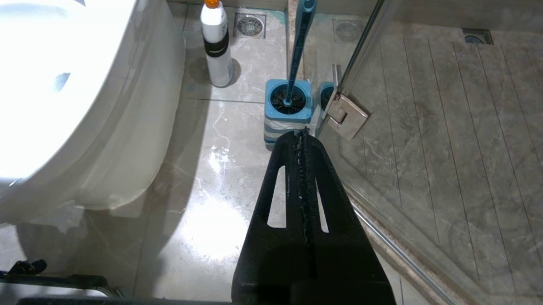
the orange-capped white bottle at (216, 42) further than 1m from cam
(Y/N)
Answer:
N
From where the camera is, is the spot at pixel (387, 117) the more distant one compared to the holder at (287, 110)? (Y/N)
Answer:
N
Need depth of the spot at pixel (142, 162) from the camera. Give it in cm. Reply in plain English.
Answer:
The spot at pixel (142, 162) has a depth from the camera of 62.2cm.
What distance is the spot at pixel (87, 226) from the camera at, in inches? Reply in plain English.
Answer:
From the viewpoint of this photo, the spot at pixel (87, 226) is 26.5in away.
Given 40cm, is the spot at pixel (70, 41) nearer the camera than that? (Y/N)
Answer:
N
